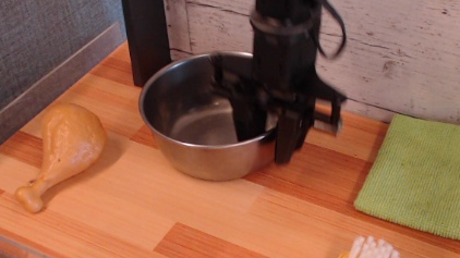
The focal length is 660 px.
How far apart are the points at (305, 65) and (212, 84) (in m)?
0.071
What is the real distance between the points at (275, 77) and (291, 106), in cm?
2.6
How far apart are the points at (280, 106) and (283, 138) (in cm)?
2.3
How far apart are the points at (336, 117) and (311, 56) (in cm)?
4.8
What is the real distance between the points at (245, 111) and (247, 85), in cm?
1.8
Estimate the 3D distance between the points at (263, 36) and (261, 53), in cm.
1.3
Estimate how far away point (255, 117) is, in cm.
48.6
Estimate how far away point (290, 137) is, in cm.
46.2
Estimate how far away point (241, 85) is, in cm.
46.4
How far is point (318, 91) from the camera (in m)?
0.440
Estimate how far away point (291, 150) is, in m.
0.470
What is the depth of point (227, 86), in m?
0.474
